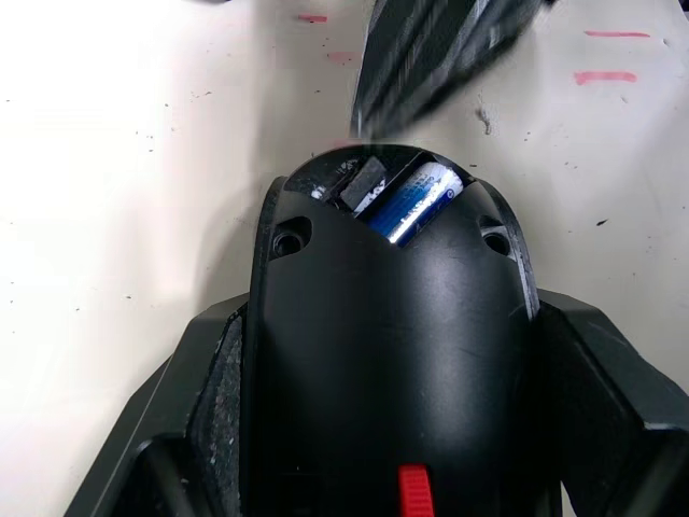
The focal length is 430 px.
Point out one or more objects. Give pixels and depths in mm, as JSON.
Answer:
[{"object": "receiver", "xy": [362, 185], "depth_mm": 90}, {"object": "battery", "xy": [413, 203], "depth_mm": 89}]

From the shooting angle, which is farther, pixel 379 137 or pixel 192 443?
pixel 379 137

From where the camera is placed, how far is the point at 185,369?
6.4 cm

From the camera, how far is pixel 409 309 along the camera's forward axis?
0.079m

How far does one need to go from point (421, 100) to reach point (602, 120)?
85 millimetres

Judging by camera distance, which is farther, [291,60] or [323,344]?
[291,60]

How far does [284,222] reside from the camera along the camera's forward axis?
8.7cm

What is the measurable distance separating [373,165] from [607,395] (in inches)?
2.36

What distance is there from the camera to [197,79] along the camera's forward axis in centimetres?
13.1

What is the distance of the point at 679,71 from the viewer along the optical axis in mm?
149

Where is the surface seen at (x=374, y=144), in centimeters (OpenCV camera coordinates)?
(0.6, -2.5, 9.3)

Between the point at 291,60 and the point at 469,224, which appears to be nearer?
the point at 469,224

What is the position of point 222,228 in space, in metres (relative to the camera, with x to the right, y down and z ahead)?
(-0.032, -0.008, 0.110)

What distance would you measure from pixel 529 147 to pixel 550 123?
0.52 inches

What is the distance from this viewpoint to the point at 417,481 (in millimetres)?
67

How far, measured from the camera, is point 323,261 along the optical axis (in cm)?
8.2

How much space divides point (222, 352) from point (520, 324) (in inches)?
2.14

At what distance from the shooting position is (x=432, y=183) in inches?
3.59
